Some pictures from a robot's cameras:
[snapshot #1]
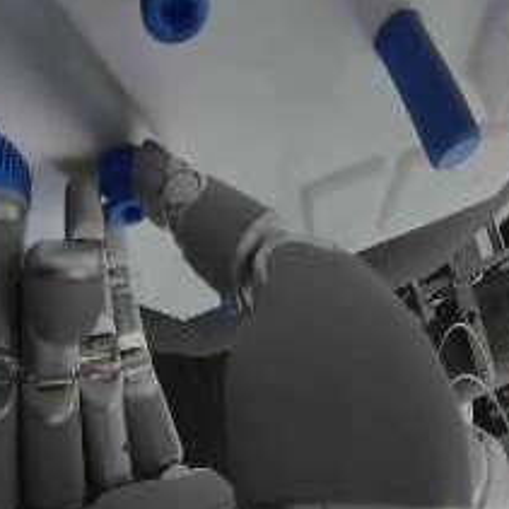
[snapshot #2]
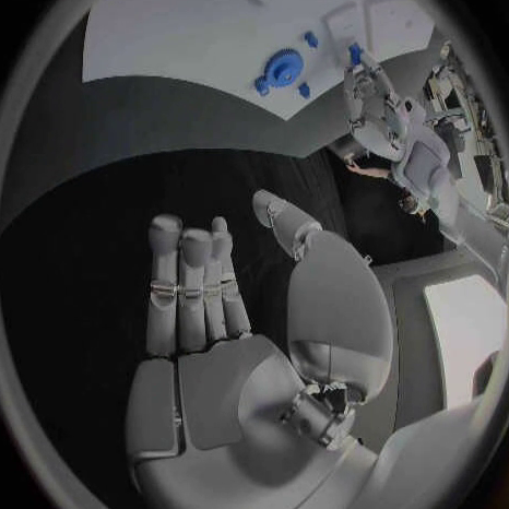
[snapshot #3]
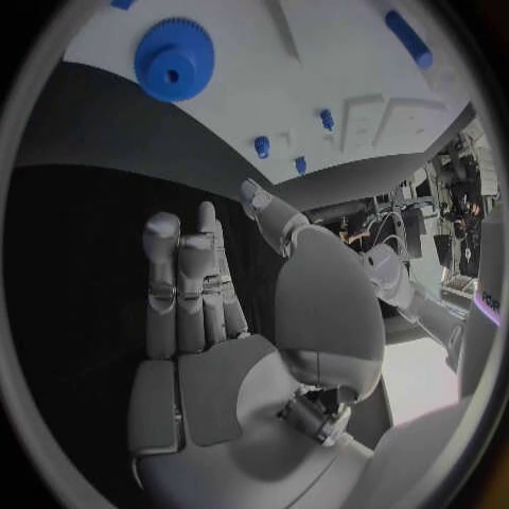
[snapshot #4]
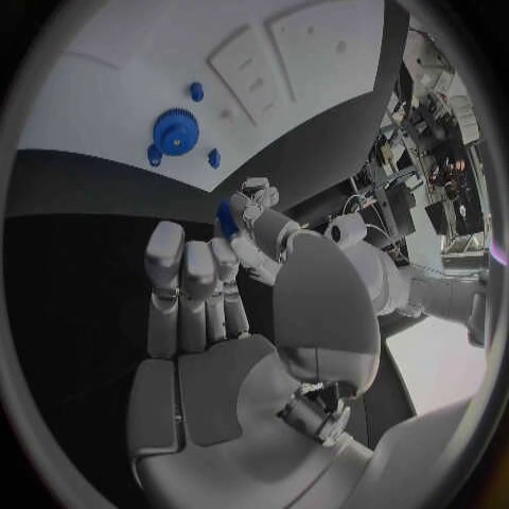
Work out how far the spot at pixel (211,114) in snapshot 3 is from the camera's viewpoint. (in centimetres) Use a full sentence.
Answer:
Measured from the camera, the spot at pixel (211,114) in snapshot 3 is 12.6 centimeters away.
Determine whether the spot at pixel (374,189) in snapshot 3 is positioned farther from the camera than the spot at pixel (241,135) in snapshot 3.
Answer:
Yep.
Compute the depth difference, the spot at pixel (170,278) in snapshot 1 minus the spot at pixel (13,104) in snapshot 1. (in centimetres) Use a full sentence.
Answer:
Depth-wise, the spot at pixel (170,278) in snapshot 1 exceeds the spot at pixel (13,104) in snapshot 1 by 17.2 centimeters.
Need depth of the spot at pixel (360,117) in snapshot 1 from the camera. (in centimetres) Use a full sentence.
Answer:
The camera depth at the spot at pixel (360,117) in snapshot 1 is 13.5 centimeters.
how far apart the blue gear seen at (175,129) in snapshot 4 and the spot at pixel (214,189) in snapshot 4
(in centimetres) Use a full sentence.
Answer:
The distance separating the blue gear seen at (175,129) in snapshot 4 and the spot at pixel (214,189) in snapshot 4 is roughly 19.7 centimeters.
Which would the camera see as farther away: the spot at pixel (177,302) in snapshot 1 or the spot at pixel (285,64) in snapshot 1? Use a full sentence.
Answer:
Comparing how far the spot at pixel (177,302) in snapshot 1 and the spot at pixel (285,64) in snapshot 1 are from the camera, the farther is the spot at pixel (177,302) in snapshot 1.
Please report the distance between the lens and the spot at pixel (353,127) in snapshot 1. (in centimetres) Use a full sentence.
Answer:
The distance from the camera to the spot at pixel (353,127) in snapshot 1 is 14.2 centimeters.
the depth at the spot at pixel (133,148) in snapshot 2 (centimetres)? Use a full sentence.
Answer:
From where the picture was taken, the spot at pixel (133,148) in snapshot 2 is about 17.0 centimeters away.
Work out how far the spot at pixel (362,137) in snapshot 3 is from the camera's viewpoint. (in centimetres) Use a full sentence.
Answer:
Measured from the camera, the spot at pixel (362,137) in snapshot 3 is 15.6 centimeters away.
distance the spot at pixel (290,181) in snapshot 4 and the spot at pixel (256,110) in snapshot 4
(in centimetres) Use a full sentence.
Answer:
Measured in 3D, the distance from the spot at pixel (290,181) in snapshot 4 to the spot at pixel (256,110) in snapshot 4 is 29.3 centimeters.
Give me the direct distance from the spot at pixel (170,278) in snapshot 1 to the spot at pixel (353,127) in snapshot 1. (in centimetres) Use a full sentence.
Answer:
The distance from the spot at pixel (170,278) in snapshot 1 to the spot at pixel (353,127) in snapshot 1 is 16.8 centimeters.
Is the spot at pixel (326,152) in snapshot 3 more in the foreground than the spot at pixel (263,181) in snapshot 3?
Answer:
Yep.
